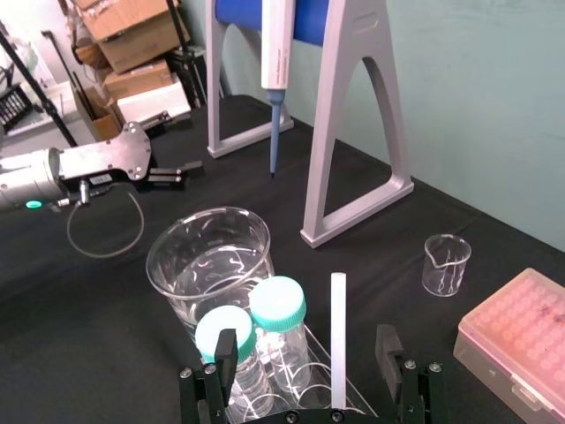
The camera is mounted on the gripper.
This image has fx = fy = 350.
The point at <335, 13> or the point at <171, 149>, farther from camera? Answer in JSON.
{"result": "point at <171, 149>"}
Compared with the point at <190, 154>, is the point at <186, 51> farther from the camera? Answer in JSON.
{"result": true}
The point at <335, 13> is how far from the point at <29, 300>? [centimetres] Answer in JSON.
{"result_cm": 45.3}
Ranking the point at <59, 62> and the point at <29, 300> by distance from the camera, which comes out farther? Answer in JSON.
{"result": "point at <59, 62>"}
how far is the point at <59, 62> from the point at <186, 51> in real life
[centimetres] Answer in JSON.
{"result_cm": 164.5}
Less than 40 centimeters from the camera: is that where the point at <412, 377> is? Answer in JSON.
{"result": true}
